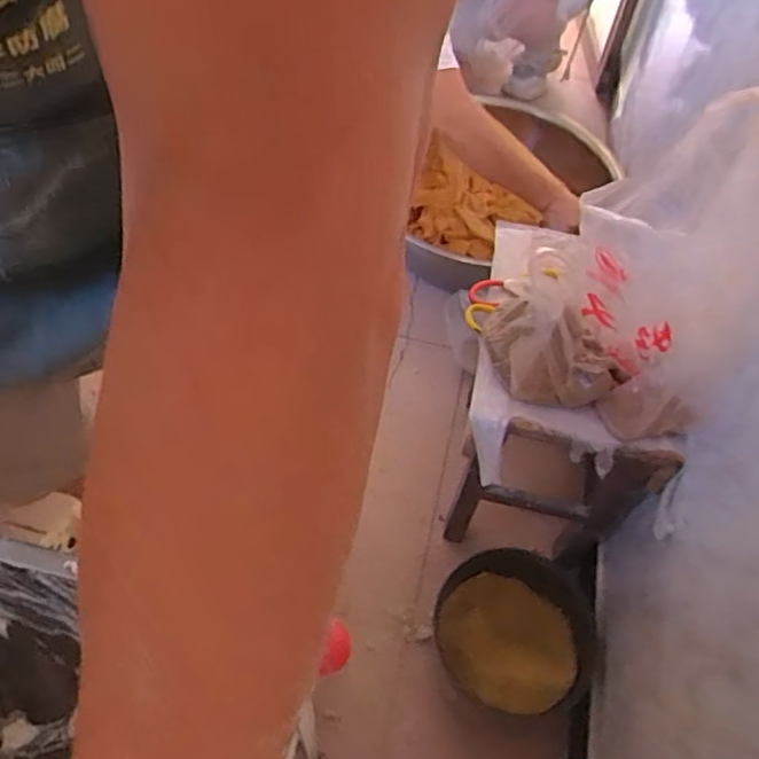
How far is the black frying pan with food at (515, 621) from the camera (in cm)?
99.8
